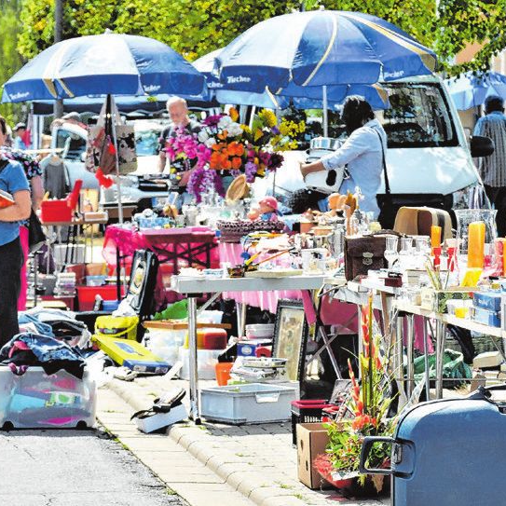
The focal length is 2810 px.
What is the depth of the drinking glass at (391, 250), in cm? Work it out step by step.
Opposite edges: (391, 234), (391, 269)
True size ≈ 19.1 cm
Size in pixels = 269 - 234 = 35 px
Distance = focal length × true size / size in pixels = 2810 × 19.1 / 35 = 1533.5 cm
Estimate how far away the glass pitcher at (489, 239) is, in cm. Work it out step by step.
Opposite edges: (483, 208), (486, 269)
True size ≈ 31.7 cm
Size in pixels = √((486 - 483)² + (269 - 208)²) = 61 px
Distance = focal length × true size / size in pixels = 2810 × 31.7 / 61 = 1460.3 cm
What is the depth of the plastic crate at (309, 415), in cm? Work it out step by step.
Opposite edges: (296, 400), (296, 444)
True size ≈ 24.1 cm
Size in pixels = 444 - 400 = 44 px
Distance = focal length × true size / size in pixels = 2810 × 24.1 / 44 = 1539.1 cm
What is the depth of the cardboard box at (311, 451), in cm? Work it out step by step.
Opposite edges: (310, 423), (315, 489)
True size ≈ 32.5 cm
Size in pixels = √((315 - 310)² + (489 - 423)²) = 66 px
Distance = focal length × true size / size in pixels = 2810 × 32.5 / 66 = 1383.7 cm
